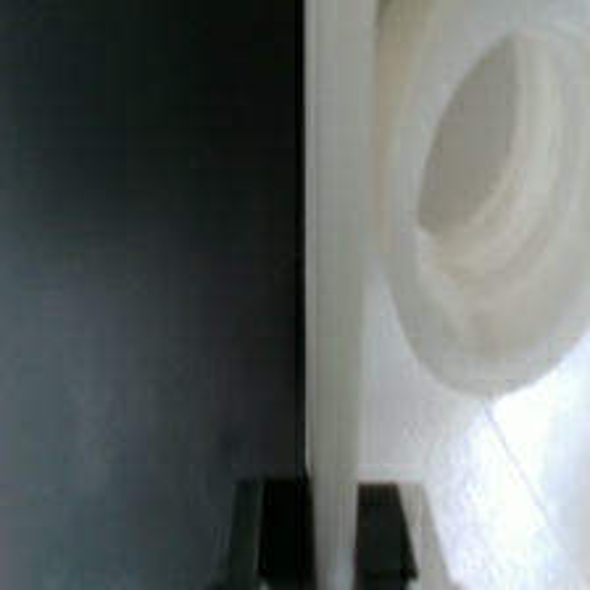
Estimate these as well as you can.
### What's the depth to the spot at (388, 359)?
The camera is 10.9 cm from the spot at (388, 359).

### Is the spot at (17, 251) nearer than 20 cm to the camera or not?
yes

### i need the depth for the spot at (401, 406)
Roughly 11.3 cm.

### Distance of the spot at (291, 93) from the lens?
8.4 cm or so.

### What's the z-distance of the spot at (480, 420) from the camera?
11.3 cm or so.

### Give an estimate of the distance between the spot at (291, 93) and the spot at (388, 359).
I'd say 4.8 cm.

